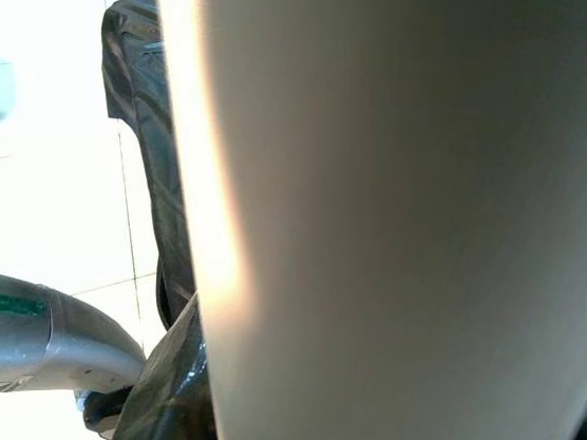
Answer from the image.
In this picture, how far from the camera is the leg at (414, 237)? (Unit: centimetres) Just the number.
4.5
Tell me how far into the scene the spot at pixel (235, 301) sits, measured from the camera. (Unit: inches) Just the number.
2.2
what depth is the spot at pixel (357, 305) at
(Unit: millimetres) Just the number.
49
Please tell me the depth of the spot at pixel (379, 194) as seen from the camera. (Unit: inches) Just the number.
1.7
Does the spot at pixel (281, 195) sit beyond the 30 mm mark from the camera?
yes
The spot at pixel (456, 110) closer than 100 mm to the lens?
yes
